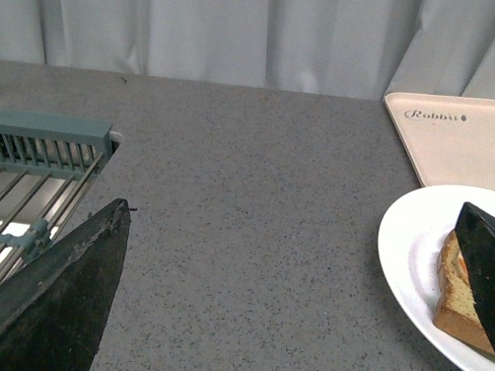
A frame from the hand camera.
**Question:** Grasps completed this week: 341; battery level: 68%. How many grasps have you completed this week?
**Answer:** 341 grasps.

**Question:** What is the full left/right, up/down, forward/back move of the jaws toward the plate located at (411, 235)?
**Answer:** Right 14.7 centimeters, down 20.4 centimeters, forward 21.0 centimeters

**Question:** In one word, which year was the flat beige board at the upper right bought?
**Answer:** I can't tell that from the photo.

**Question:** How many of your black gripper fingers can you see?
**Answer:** I can see two of my gripper fingers.

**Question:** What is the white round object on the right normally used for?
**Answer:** It is a plate, normally used for holding and serving food.

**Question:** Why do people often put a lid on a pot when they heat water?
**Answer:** A lid traps heat and steam, so the water boils sooner.

